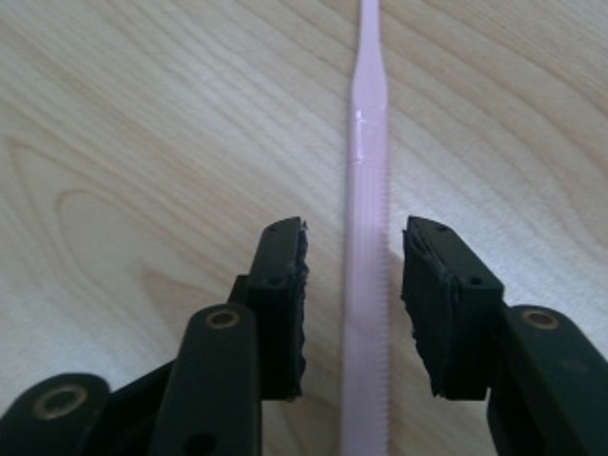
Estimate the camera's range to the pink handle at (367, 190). 0.130 m.
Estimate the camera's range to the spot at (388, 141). 0.133 m.
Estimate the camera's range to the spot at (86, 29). 0.156 m.
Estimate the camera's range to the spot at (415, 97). 0.136 m.
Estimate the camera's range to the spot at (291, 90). 0.142 m.
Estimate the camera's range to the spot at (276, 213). 0.133 m.
